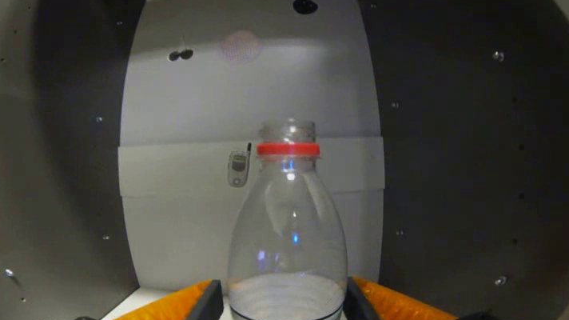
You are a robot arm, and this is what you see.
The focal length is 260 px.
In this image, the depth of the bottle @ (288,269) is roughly 105 millimetres.
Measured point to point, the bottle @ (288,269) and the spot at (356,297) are 50 millimetres apart.
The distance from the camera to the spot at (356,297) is 117 millimetres.
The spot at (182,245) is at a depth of 297 millimetres.
